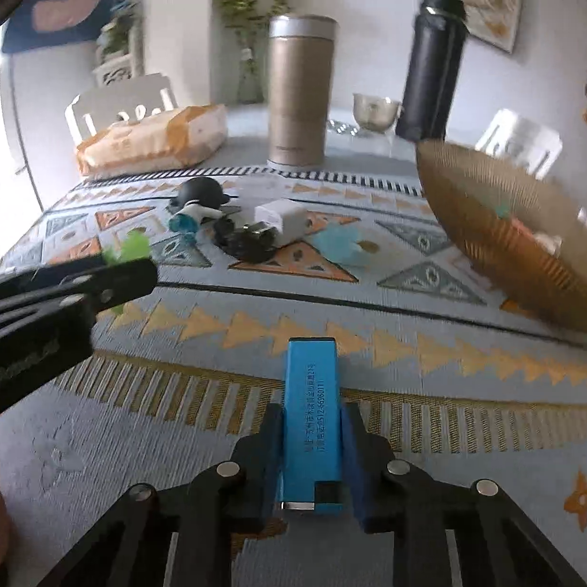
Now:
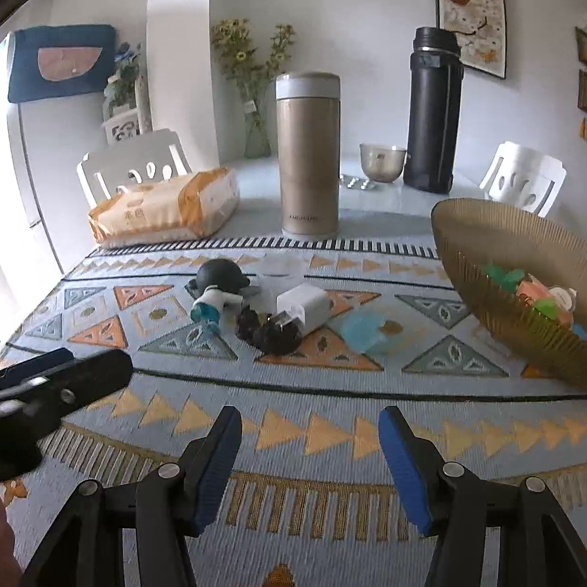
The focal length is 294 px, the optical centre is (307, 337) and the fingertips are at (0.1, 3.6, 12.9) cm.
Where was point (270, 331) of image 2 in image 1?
[245, 236]
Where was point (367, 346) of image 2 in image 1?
[343, 260]
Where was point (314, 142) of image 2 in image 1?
[306, 78]
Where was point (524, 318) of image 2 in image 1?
[511, 246]
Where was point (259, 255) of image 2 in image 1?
[242, 181]
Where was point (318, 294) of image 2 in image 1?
[297, 206]
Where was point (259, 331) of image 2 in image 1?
[234, 237]
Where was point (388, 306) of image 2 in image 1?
[367, 228]
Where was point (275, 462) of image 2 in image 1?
[241, 360]
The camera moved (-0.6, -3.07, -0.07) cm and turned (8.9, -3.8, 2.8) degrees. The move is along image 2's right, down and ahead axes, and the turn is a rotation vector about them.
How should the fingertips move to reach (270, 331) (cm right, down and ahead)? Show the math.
Match in image 1: (245, 236)
Lens distortion: too large to triangulate
Depth by eye: about 19.1 cm
Right of the camera = (x - centre x) * depth / focal length = (270 - 307) * 19.1 / 294 = -2.4 cm
Down from the camera = (y - centre y) * depth / focal length = (331 - 337) * 19.1 / 294 = -0.4 cm
Offset = (right, down, depth) - fingertips = (-2.4, -0.4, 19.1) - (0.1, 3.6, 12.9) = (-2.5, -4.0, 6.2) cm
Between the fingers? no
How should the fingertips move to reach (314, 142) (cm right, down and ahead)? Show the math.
Match in image 1: (306, 78)
Lens distortion: too large to triangulate
Depth by eye: about 25.4 cm
Right of the camera: about 0.7 cm
Down from the camera: about -20.1 cm
Offset = (right, down, depth) - fingertips = (0.7, -20.1, 25.4) - (0.1, 3.6, 12.9) = (0.6, -23.7, 12.5) cm
Between the fingers? no
